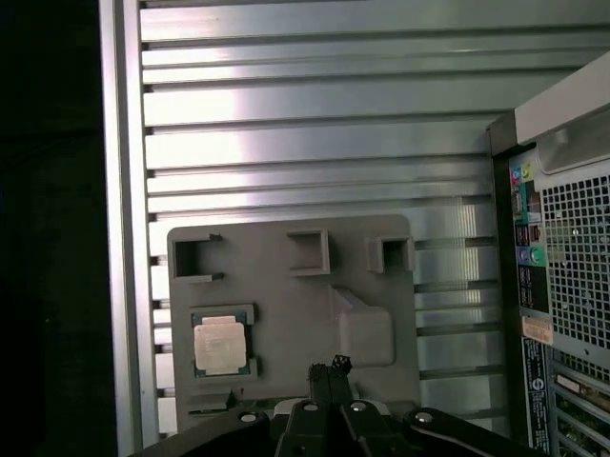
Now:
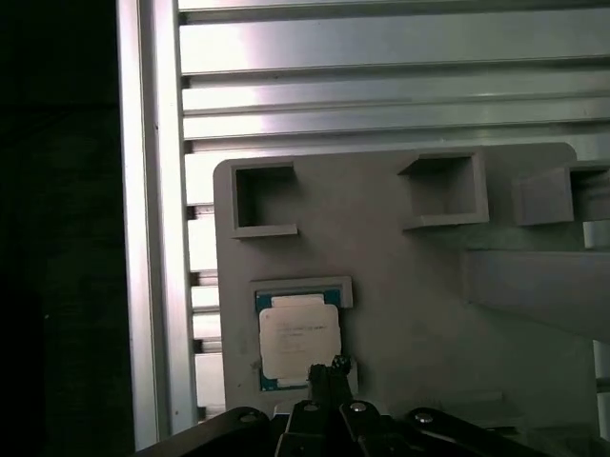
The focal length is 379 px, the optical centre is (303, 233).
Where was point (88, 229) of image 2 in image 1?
[83, 242]
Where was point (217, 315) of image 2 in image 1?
[170, 329]
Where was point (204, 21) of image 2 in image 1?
[161, 132]
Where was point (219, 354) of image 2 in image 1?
[171, 354]
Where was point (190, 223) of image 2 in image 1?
[152, 268]
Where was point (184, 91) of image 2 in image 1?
[148, 180]
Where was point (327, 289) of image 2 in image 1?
[237, 313]
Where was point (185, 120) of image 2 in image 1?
[149, 199]
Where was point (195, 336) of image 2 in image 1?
[156, 343]
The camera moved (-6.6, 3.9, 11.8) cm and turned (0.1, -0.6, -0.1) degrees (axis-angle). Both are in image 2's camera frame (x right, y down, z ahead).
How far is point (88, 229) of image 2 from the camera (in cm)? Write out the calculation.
Same point in image 1: (83, 242)
Lens distortion: small
Corrected for the turn = (83, 242) rotated by (-0.1, 0.6, 0.1) degrees = (88, 242)
Disparity in y = 242 − 229 = 13 px
Pixels from centre = 242 − 233 = 9 px
Depth = (focal length × move down − pixels from centre × move ahead) / disparity = (379 × 3.9 − 9 × 11.8) / 13 = (1478.1 − 106.2) / 13 = 1371.9 / 13 = 105.5 cm
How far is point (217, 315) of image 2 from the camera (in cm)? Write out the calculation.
Same point in image 1: (170, 329)
Lens distortion: small
Corrected for the turn = (170, 329) rotated by (-0.1, 0.6, 0.1) degrees = (174, 329)
Disparity in x = 174 − 217 = -43 px
Pixels from centre = 174 − 303 = -129 px
Depth = (focal length × move right − pixels from centre × move ahead) / disparity = (379 × (-6.6) − (-129) × 11.8) / (-43) = (-2501.4 − (-1522.2)) / (-43) = -979.2 / (-43) = 22.8 cm
